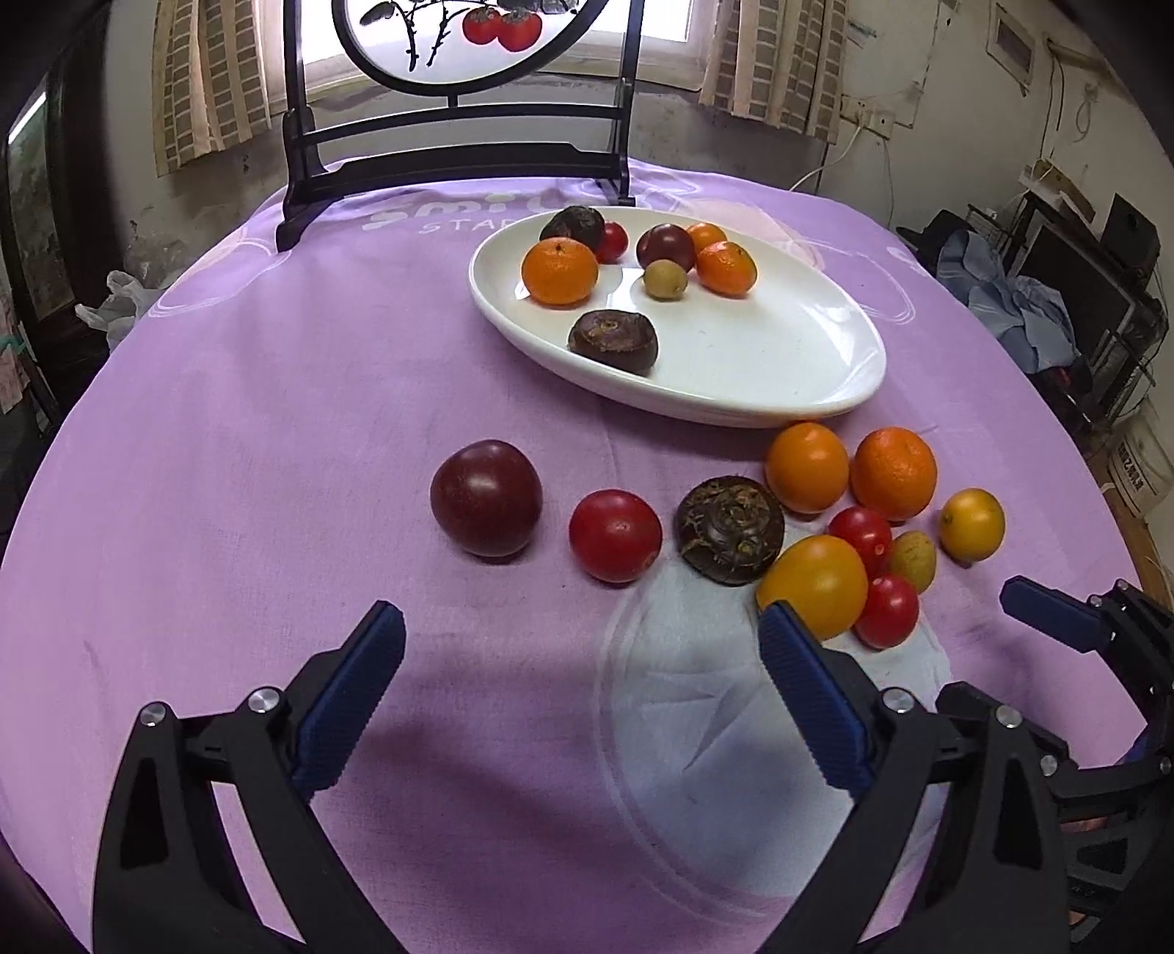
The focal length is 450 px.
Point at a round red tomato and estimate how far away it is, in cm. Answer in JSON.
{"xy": [617, 534], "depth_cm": 14.5}
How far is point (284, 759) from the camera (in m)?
0.054
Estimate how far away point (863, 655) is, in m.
0.144
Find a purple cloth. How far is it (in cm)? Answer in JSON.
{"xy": [230, 494], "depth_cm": 16.2}
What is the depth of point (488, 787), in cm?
11.2
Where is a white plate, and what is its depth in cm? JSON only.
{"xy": [784, 352], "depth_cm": 25.0}
